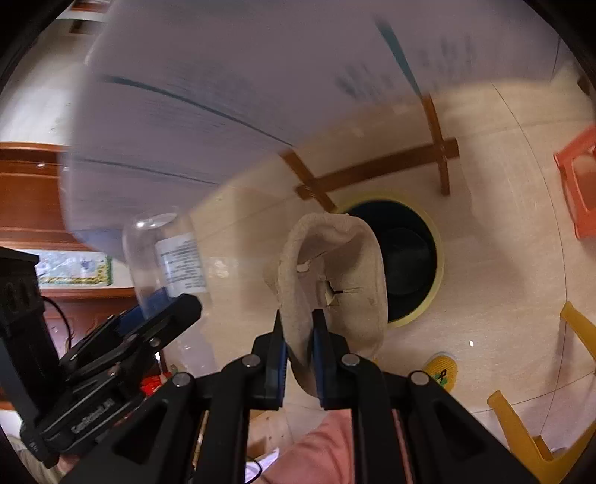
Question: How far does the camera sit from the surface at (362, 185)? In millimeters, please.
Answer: 640 mm

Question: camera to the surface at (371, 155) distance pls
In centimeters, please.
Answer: 62.7 cm

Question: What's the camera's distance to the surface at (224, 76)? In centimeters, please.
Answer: 7.6 cm

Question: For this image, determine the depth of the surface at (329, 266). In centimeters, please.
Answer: 16.3 cm

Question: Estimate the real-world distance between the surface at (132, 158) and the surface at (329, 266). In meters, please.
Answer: 0.164 m

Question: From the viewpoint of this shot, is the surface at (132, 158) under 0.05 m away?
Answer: no

